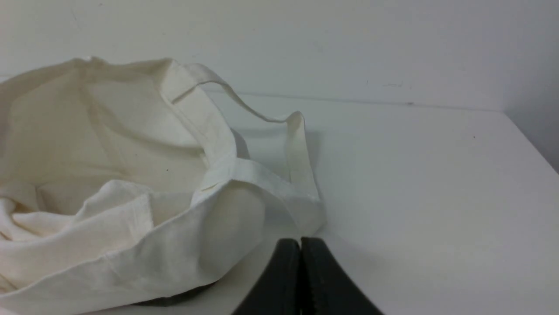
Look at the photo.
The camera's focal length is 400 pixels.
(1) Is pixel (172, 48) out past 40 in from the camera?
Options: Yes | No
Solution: No
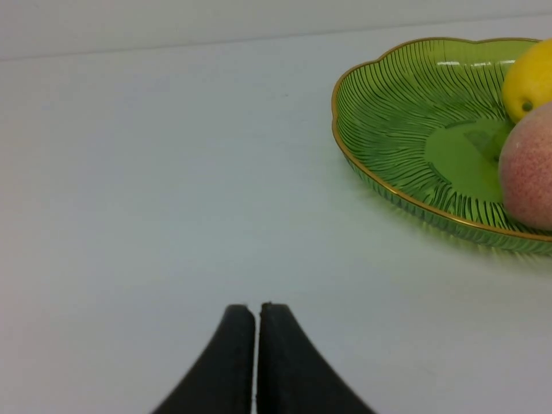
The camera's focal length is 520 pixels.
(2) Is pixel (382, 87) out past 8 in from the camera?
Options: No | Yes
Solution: Yes
